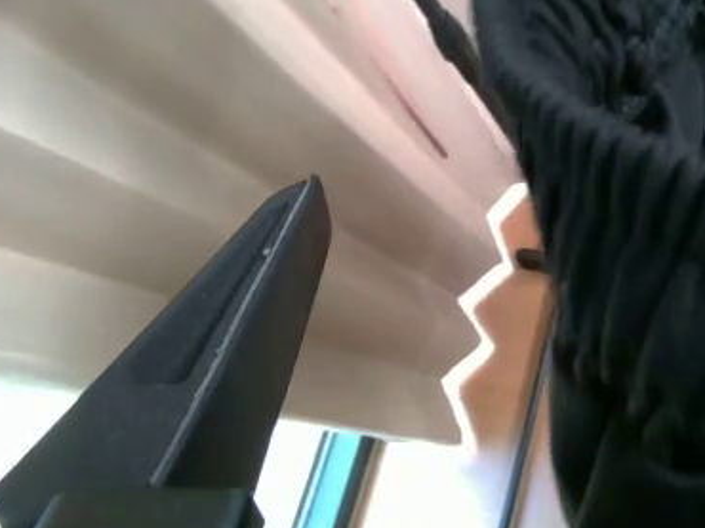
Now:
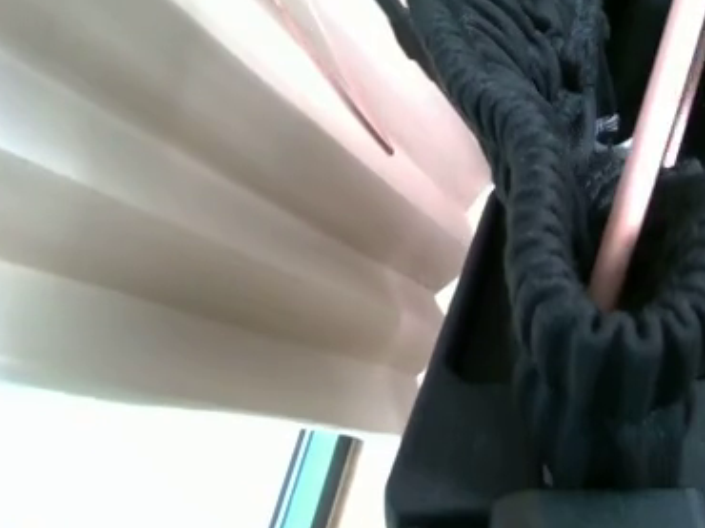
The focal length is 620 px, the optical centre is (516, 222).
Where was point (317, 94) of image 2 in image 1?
[351, 96]
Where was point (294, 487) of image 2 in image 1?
[317, 486]
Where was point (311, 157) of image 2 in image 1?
[344, 159]
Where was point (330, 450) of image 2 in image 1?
[353, 452]
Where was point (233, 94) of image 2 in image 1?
[270, 96]
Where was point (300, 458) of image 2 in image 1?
[323, 459]
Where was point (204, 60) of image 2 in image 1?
[243, 61]
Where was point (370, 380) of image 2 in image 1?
[397, 382]
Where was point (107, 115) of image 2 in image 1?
[148, 117]
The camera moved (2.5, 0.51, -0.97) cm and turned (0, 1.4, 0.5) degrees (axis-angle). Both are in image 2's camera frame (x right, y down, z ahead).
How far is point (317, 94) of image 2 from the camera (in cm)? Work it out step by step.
In image 1: (351, 96)
Lens distortion: small
With the camera's turn undone = (351, 96) rotated by (0, -1.4, -0.5) degrees = (334, 97)
Parallax in x = 334 - 317 = 17 px
Pixels from centre = 334 - 516 = -182 px
Depth = (focal length · move right - pixels from centre · move ahead) / parallax = (620 · 2.5 - (-182) · (-0.97)) / 17 = (1550 - 176.54) / 17 = 1373.46 / 17 = 80.8 cm
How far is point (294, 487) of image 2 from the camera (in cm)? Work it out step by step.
In image 1: (317, 486)
Lens distortion: small
With the camera's turn undone = (317, 486) rotated by (0, -1.4, -0.5) degrees = (302, 490)
Parallax in x = 302 - 294 = 8 px, too small to triangulate
Estimated depth ≈ 126.5 cm
